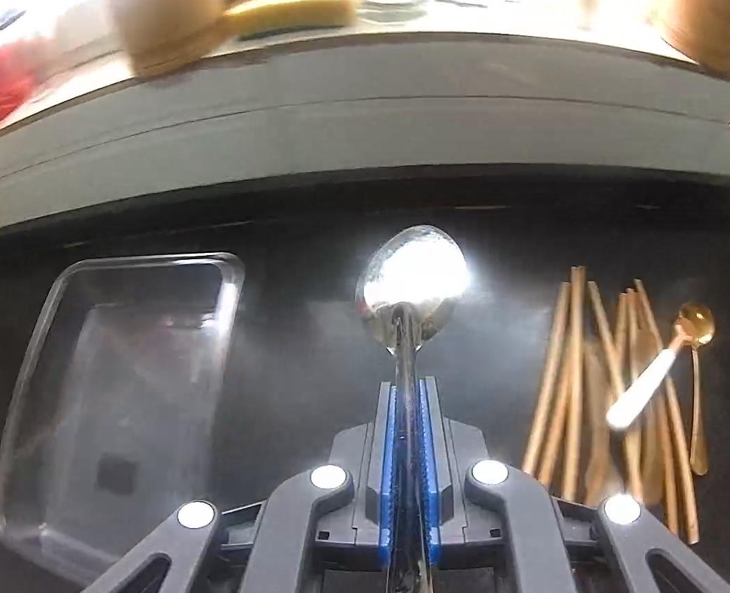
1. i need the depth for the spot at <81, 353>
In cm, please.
That's 34.0 centimeters.
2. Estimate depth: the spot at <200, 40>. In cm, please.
Looks like 27.2 centimeters.
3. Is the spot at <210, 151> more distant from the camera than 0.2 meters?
Yes
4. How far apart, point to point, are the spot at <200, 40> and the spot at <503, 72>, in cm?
~24.5 centimeters
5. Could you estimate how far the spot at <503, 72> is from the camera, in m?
Its depth is about 0.297 meters.
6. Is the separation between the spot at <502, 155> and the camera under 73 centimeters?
Yes
